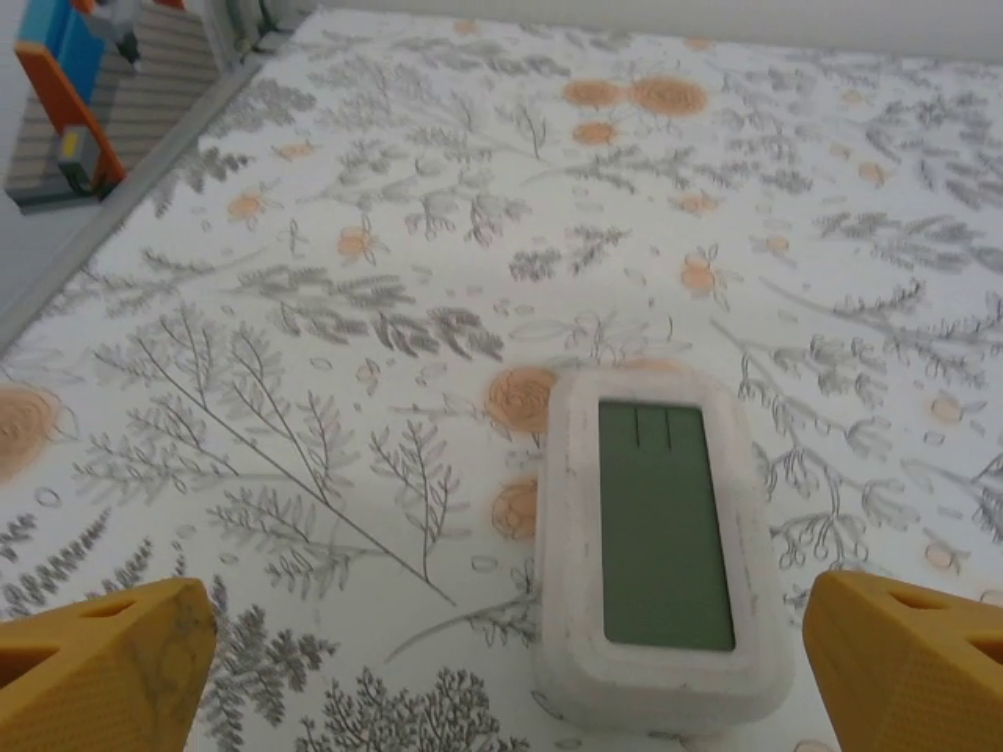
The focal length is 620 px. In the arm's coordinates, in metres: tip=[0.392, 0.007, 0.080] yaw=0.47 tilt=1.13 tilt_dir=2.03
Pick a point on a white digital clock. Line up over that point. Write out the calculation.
White digital clock: at (651, 549)
Spot straight below the gripper: (505, 709)
Gap right in the image ~ 0.034 m
Gap up in the image ~ 0.028 m
Image right, in the arm's axes = (cos(yaw), sin(yaw)) = (cos(0.47), sin(0.47)) = (0.892, 0.453)
Image up, in the arm's axes = (-sin(yaw), cos(yaw)) = (-0.453, 0.892)
Move = gap right * image right + gap up * image up = 0.034 * (0.892, 0.453) + 0.028 * (-0.453, 0.892) = (0.018, 0.040) m
New position = tip + move = (0.392, 0.007) + (0.018, 0.040) = (0.410, 0.047) m
Distance to move = sqrt(0.018**2 + 0.040**2) = 0.044 m
Lined up to begin with (within 0.02 m)? 0.044 >= 0.02, so no
